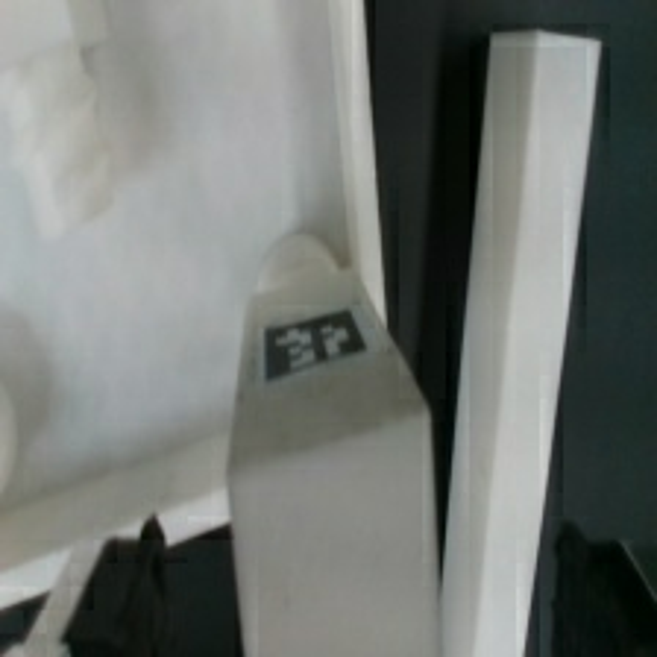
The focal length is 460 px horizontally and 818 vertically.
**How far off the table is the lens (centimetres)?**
The camera is at 15.8cm.

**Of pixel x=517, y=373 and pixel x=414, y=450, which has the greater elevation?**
It's pixel x=414, y=450.

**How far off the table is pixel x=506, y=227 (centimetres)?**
Its height is 2.6cm.

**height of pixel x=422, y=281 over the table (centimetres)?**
Its height is 0.0cm.

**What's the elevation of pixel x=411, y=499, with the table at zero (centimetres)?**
Its height is 9.9cm.

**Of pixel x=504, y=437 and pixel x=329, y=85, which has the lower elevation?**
It's pixel x=329, y=85.

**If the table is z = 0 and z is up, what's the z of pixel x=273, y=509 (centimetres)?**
Its height is 9.9cm.

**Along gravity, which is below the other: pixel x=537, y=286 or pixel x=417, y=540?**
It's pixel x=537, y=286.

